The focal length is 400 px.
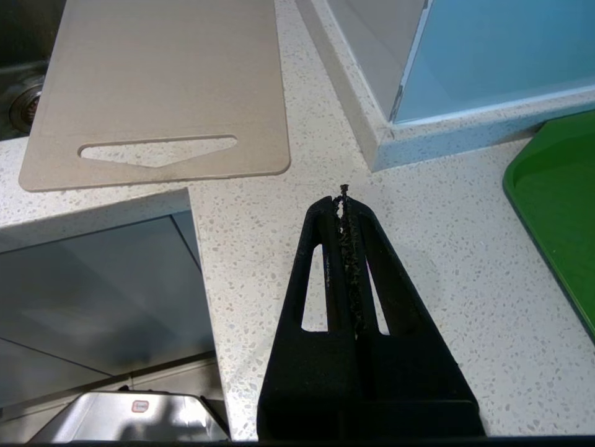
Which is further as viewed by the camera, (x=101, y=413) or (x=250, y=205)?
(x=101, y=413)

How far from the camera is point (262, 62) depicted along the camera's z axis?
0.384m

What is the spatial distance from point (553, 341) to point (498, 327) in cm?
3.9

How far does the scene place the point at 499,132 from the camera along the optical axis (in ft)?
1.111

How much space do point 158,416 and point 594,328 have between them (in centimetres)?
79.4

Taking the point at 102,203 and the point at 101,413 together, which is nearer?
the point at 102,203

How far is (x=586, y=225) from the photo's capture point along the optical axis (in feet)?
1.054

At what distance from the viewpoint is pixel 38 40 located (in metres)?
0.656

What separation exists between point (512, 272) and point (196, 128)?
0.894ft

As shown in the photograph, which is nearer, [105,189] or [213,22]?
[105,189]

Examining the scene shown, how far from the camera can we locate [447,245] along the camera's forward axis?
0.299 metres

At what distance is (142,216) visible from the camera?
33.7 centimetres

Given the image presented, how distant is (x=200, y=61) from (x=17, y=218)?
210 mm

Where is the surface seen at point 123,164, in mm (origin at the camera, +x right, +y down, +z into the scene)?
(-139, -47, 316)

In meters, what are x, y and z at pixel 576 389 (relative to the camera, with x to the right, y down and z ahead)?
(0.178, 0.106, 0.248)

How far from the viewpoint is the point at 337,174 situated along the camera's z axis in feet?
1.063

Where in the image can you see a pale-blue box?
(522,49)

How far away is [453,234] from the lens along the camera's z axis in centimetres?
30.3
